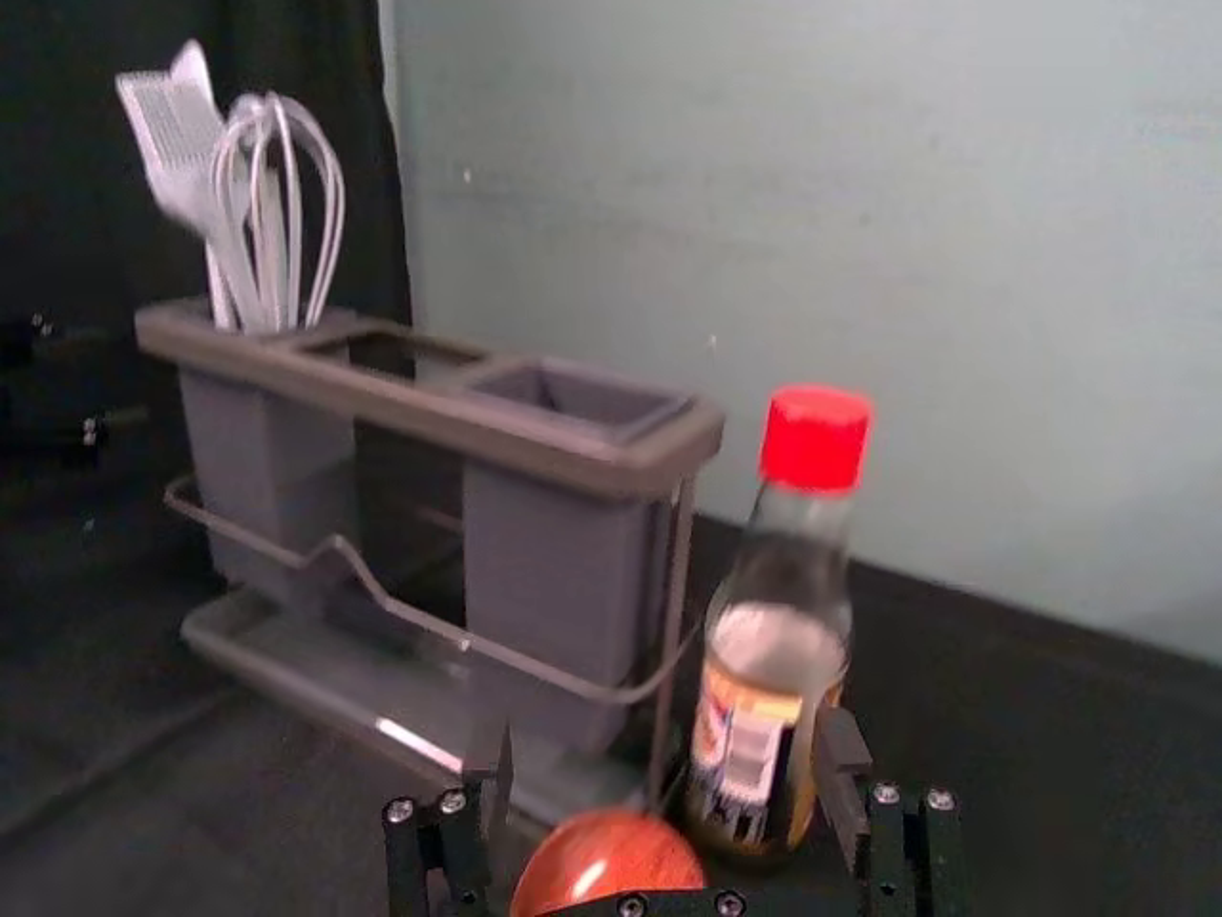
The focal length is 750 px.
Q: Tell me the width of the bottle in the real world.
A: Around 4.6 cm, I'd say.
Q: What's the depth to the bottle?
A: It's about 23.1 cm away.
